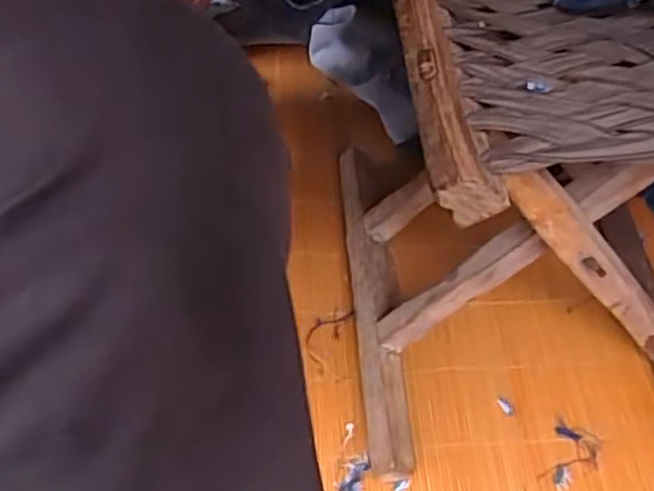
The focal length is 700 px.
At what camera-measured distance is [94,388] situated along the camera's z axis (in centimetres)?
15.8

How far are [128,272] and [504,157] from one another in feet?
0.631

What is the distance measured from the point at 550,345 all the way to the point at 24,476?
46.6 cm

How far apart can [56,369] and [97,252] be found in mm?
29

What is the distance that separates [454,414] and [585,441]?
96 millimetres

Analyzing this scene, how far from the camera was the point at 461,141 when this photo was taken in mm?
289

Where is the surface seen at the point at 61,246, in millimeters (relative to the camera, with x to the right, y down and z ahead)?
(-53, 0, 143)

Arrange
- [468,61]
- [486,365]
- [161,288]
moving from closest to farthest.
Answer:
1. [161,288]
2. [468,61]
3. [486,365]

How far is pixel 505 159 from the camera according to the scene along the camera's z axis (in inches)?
11.60

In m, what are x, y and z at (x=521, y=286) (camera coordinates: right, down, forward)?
(0.166, 0.033, 0.596)

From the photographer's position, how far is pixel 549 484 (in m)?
0.499

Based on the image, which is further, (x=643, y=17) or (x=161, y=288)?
(x=643, y=17)

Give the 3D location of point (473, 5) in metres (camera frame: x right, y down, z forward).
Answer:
(0.080, -0.131, 0.371)

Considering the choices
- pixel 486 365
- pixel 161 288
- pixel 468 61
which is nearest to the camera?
pixel 161 288

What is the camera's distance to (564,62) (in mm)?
346

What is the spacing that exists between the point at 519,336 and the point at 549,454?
0.096 metres

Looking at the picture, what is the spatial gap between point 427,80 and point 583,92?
7.7 centimetres

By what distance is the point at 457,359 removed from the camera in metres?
0.554

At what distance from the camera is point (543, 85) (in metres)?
0.325

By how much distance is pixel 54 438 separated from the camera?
0.165m

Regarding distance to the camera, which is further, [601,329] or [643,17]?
[601,329]

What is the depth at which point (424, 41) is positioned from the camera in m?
0.336
